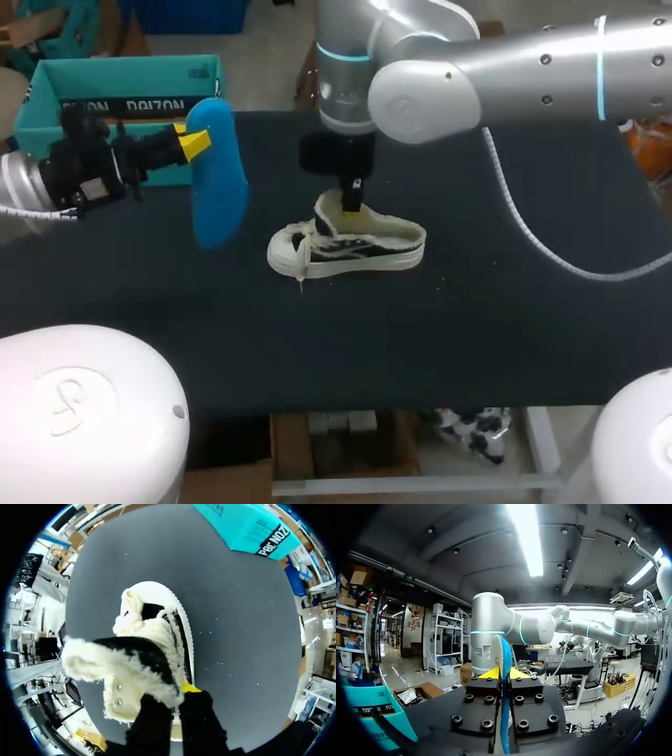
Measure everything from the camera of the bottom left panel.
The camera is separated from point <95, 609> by 19 centimetres.
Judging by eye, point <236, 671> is 17 centimetres from the camera.
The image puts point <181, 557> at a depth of 18 centimetres.
